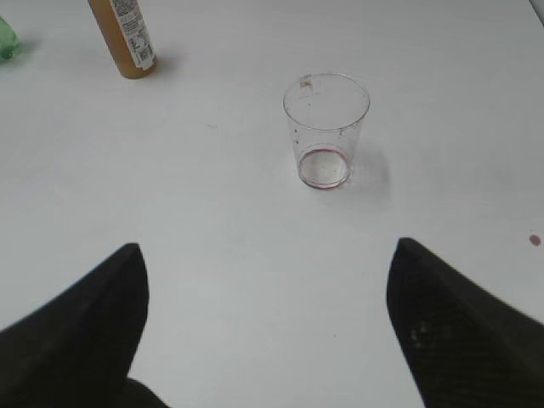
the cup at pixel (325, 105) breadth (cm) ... 6.1
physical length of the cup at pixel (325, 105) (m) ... 0.103
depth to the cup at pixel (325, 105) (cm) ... 39.7
